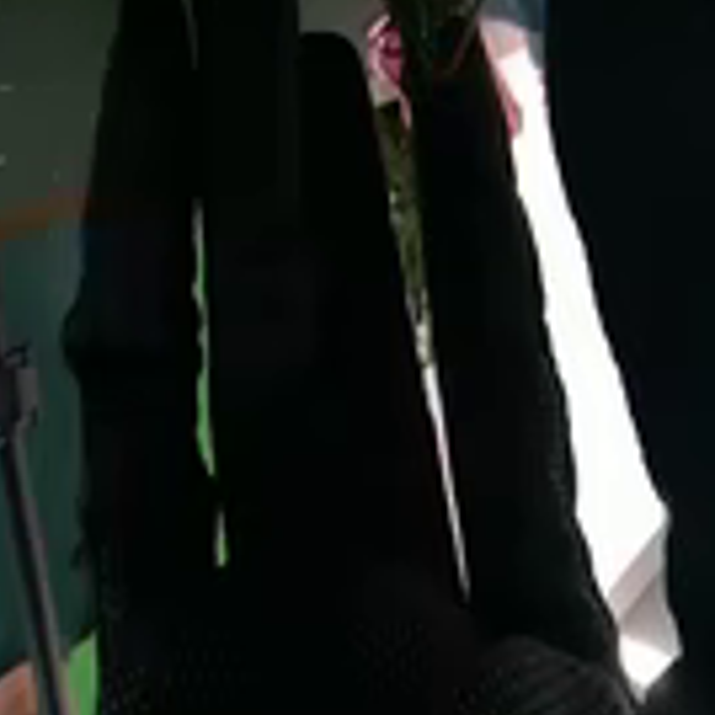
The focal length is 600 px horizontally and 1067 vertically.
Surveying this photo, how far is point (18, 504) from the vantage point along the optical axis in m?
0.409

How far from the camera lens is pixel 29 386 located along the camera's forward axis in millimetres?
413

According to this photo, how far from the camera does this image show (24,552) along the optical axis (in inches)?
16.16

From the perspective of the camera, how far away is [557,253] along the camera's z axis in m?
2.632
